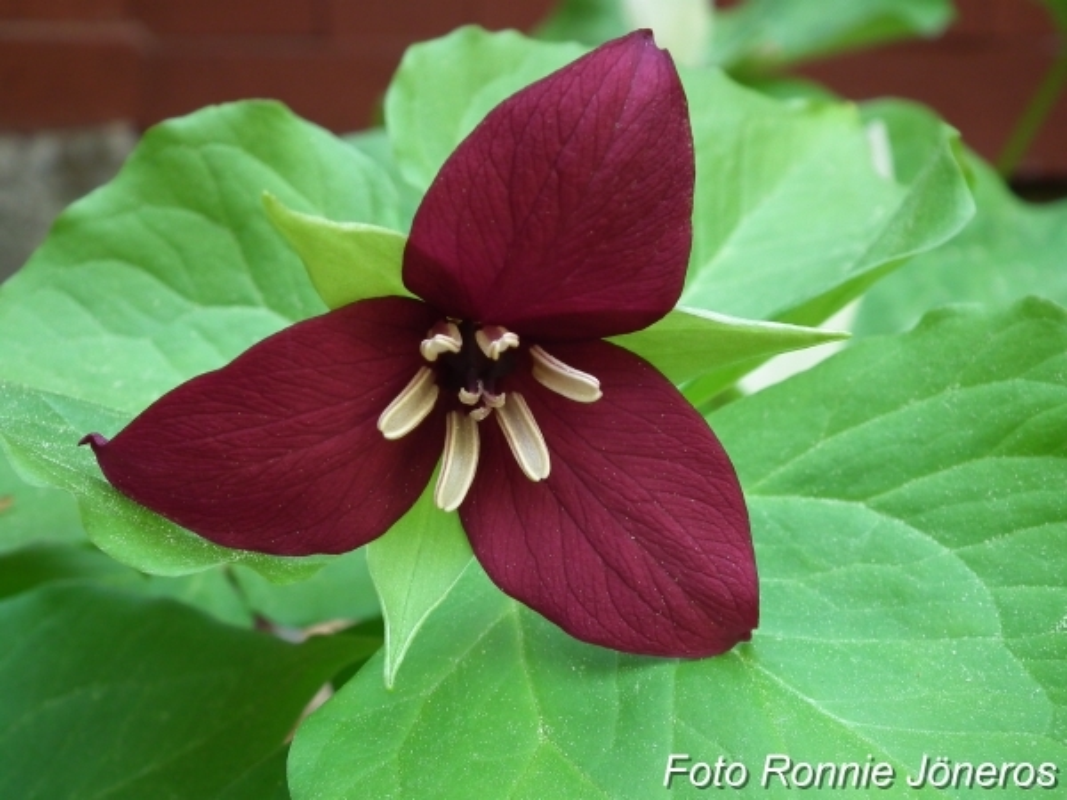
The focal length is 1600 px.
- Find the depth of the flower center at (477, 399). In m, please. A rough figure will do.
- Its depth is about 0.18 m.
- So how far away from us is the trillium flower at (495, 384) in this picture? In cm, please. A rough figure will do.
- It's 19 cm away.
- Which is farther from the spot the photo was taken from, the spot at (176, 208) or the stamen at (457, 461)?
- The spot at (176, 208), by depth.
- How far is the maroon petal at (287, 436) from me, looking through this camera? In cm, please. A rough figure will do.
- Roughly 17 cm from the viewpoint.
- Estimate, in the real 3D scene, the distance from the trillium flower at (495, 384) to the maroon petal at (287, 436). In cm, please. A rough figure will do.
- Roughly 3 cm.
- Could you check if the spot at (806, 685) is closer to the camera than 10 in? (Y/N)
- Y
